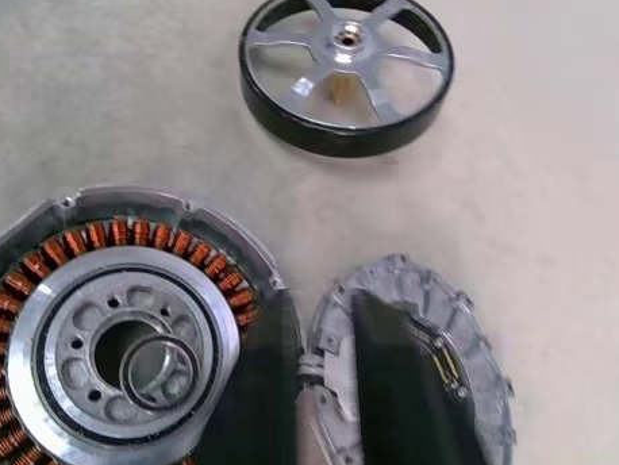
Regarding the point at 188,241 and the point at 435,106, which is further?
the point at 435,106

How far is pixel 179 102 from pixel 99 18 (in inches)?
1.73

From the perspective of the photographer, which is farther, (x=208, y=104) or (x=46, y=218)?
(x=208, y=104)

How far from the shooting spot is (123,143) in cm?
17.2

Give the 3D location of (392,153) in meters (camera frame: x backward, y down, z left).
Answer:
(-0.217, -0.032, -0.033)

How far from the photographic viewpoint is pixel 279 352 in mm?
79

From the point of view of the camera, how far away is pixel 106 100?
0.18m

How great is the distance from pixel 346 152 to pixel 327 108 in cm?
2.5

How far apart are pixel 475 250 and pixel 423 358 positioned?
5.38 inches

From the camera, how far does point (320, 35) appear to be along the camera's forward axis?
20.1 centimetres

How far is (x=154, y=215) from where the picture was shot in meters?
0.15

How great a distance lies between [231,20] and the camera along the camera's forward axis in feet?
0.70

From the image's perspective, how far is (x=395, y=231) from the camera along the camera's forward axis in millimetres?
200

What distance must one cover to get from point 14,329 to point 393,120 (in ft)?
0.44

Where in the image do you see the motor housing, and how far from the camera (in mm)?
[99,357], 128 mm

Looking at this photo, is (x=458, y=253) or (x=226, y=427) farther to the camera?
(x=458, y=253)

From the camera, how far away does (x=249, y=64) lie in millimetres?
191

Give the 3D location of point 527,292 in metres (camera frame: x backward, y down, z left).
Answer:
(-0.205, 0.022, -0.080)
